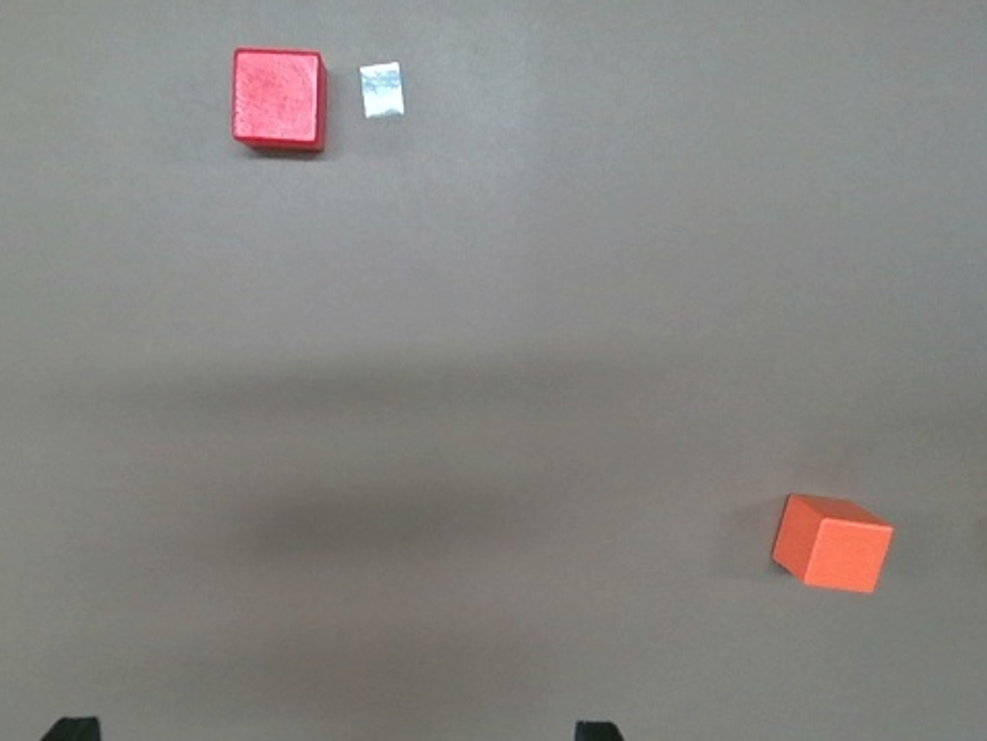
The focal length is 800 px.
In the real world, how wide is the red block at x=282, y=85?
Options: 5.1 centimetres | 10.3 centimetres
5.1 centimetres
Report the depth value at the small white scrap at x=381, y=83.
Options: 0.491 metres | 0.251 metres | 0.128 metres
0.491 metres
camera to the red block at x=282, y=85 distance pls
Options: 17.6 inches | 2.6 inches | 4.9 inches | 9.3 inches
17.6 inches
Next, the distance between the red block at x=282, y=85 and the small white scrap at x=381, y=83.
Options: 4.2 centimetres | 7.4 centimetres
7.4 centimetres
